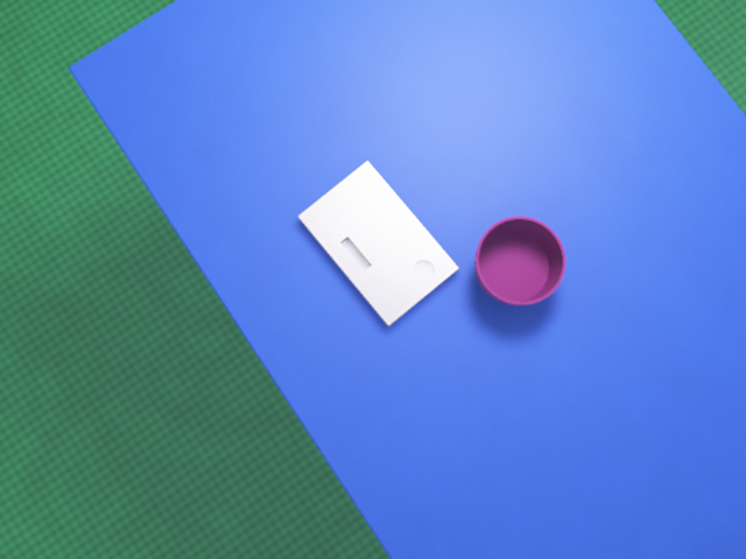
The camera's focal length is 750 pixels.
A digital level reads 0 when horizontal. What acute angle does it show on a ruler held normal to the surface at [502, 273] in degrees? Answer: 90
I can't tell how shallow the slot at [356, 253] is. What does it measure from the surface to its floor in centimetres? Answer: 0.8
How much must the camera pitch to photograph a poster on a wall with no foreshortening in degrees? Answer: 81
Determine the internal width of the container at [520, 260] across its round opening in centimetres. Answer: 9.1
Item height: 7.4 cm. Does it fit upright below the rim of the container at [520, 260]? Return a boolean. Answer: False
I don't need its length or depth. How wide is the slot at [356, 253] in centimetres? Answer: 1.1
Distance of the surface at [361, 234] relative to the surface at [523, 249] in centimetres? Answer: 18.6
